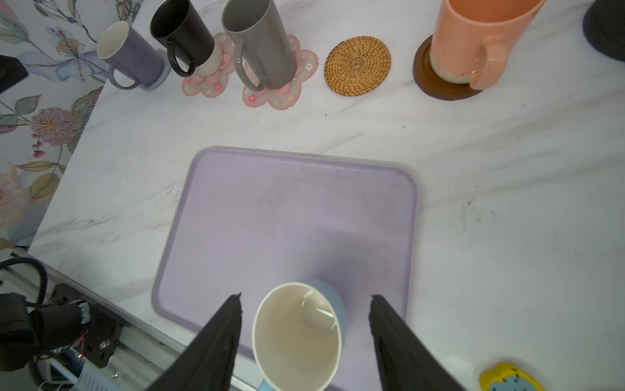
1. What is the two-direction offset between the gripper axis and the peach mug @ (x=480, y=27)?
right 6.8 inches / up 4.9 inches
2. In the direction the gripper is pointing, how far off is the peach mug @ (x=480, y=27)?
about 7.8 inches
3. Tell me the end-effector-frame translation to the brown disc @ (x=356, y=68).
right 3.2 inches / up 3.6 inches / forward 13.5 inches
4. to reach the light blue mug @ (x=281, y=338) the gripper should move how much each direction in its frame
left 1.1 inches / down 5.9 inches / forward 3.1 inches
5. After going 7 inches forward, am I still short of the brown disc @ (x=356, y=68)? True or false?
true
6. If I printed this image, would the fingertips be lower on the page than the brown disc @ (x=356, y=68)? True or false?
true
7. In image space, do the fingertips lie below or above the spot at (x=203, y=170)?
below
